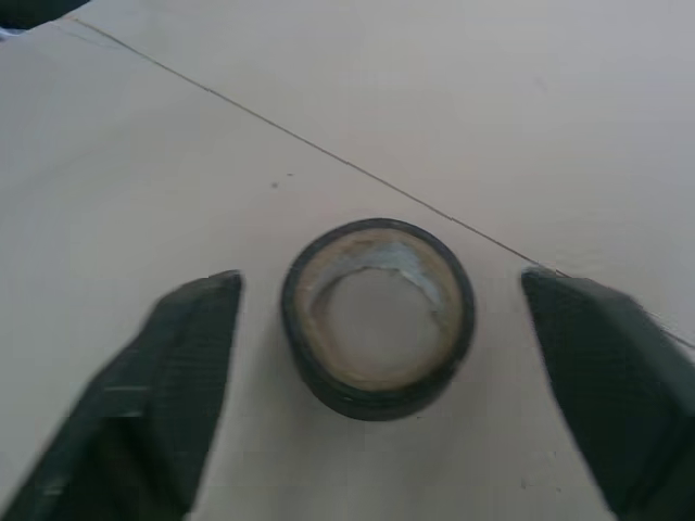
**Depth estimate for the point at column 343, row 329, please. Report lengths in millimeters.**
About 112 mm from the camera.

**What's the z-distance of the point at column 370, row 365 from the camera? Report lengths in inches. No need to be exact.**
About 4 in.

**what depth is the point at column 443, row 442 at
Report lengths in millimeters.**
95 mm from the camera.

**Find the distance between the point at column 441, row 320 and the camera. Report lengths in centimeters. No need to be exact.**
The depth is 11 cm.

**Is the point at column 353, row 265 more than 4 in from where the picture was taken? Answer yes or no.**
yes

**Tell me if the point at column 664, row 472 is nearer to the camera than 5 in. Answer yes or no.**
yes

